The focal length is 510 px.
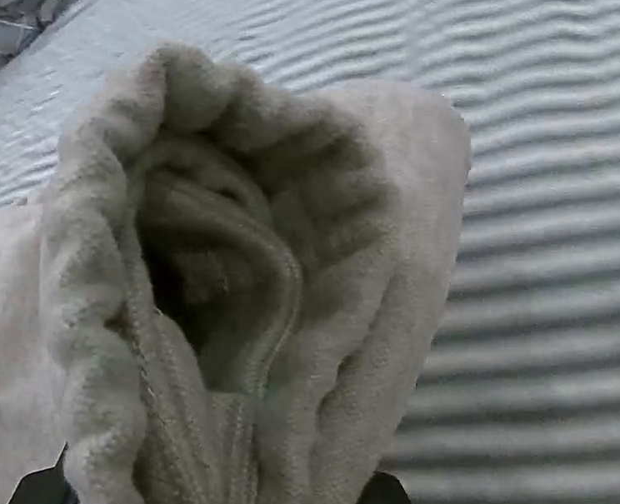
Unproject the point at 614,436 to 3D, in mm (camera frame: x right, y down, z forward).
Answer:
(106, 57, 142)

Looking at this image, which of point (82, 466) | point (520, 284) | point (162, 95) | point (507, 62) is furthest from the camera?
point (507, 62)

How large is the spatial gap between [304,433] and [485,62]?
233 mm

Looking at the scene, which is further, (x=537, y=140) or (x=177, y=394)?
(x=537, y=140)

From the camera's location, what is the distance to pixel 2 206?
18.90 inches

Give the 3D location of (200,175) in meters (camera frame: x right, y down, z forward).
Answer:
(-0.022, -0.015, 0.100)

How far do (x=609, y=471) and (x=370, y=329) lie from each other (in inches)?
4.33

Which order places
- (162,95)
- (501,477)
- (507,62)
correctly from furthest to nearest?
(507,62)
(501,477)
(162,95)

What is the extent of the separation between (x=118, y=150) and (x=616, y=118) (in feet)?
0.700

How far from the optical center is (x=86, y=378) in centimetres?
6.6

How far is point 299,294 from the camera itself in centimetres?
10.2

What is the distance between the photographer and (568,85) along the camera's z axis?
218mm

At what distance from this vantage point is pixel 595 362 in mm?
158

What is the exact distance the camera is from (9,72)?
785 millimetres

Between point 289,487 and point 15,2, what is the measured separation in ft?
3.158

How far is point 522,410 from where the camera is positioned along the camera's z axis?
16.3 centimetres

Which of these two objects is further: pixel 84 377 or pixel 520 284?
pixel 520 284

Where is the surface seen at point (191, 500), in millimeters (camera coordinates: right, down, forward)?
(-17, 37, 68)

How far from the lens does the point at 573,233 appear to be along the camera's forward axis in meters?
0.185

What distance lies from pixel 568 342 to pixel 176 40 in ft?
1.373

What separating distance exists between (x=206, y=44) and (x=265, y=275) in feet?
1.189

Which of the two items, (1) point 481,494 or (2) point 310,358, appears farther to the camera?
(1) point 481,494

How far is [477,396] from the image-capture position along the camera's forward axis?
0.173 metres
